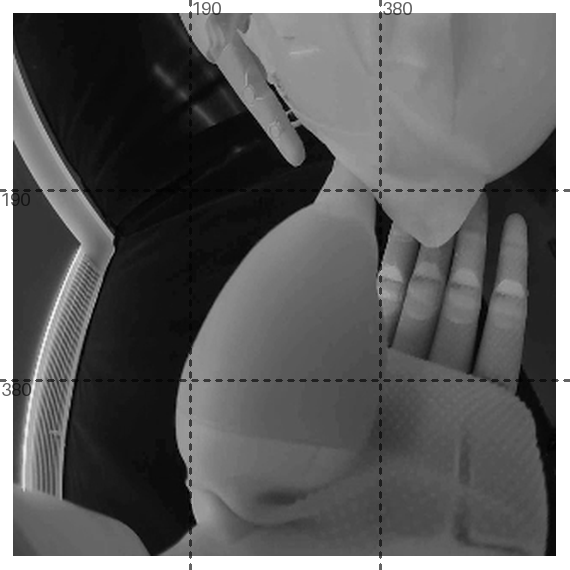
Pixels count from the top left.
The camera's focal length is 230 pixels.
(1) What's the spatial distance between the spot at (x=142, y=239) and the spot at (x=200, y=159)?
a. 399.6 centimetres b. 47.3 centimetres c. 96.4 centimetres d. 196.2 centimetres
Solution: b.
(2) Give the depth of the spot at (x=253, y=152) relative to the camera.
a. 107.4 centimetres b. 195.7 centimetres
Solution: a.
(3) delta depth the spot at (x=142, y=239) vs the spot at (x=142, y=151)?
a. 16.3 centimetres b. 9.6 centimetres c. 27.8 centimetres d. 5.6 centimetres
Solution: a.
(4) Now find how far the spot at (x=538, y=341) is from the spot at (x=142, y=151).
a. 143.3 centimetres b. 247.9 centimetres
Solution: a.
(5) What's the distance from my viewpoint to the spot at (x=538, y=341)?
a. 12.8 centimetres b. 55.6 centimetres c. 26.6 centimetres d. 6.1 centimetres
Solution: a.
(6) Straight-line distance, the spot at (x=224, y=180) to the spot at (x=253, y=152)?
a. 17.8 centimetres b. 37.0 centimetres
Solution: a.
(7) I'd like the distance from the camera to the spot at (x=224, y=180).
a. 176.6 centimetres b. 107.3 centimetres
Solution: b.
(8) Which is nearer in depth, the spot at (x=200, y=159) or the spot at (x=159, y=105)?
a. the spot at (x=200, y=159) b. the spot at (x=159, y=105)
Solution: b.
